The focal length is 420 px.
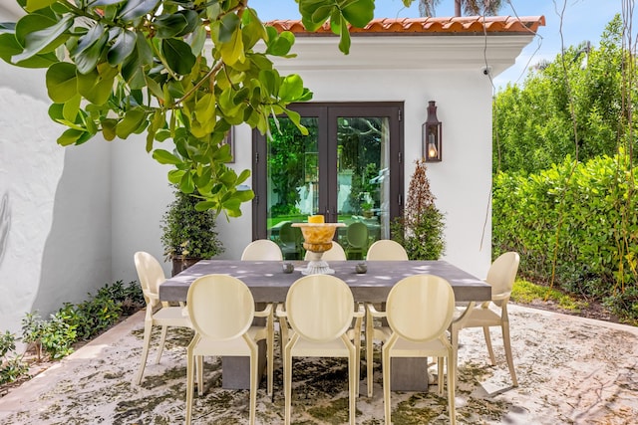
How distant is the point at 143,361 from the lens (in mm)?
3166

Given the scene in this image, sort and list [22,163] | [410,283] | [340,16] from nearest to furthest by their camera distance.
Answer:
[340,16] → [410,283] → [22,163]

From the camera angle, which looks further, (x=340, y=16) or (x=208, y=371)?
(x=208, y=371)

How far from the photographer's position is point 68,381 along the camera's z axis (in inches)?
127

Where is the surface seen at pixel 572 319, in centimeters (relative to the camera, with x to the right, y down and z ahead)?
(292, 124, 481)

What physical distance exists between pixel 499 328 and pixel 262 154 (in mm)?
3534

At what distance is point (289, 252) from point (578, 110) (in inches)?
203

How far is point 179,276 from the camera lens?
11.0 feet

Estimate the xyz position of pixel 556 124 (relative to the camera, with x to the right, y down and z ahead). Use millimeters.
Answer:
(4171, -1539, 7340)

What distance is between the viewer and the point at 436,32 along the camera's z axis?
4781 millimetres

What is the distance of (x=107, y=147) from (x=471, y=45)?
4.82 meters

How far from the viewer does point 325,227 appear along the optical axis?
121 inches

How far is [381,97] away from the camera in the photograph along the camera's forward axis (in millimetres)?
5445

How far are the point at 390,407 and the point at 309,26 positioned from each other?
2610mm

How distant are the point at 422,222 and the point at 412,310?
2777mm

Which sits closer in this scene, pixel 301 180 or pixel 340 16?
pixel 340 16

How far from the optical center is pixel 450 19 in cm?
497

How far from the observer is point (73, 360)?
11.9ft

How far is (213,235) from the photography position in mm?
5195

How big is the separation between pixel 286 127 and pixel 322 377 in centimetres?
329

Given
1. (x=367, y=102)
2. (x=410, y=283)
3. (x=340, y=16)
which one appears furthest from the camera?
(x=367, y=102)

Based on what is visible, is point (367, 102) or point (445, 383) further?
point (367, 102)

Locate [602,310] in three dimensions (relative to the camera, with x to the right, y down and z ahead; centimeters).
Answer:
(348, 120, 513)
